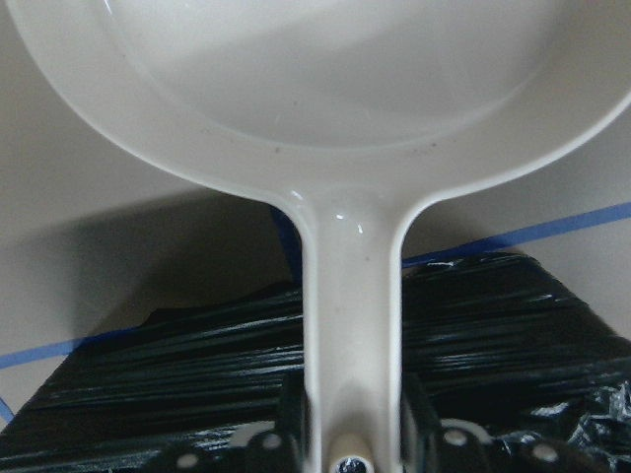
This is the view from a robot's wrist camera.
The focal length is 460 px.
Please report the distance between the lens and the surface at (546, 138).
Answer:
~153 mm
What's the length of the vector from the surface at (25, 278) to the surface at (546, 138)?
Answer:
~287 mm
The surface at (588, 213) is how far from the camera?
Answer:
~260 mm
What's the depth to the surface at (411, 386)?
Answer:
~145 mm
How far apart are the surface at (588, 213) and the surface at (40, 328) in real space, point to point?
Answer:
~340 mm
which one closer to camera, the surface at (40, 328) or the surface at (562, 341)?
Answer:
the surface at (562, 341)
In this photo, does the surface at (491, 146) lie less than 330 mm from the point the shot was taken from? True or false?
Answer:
true
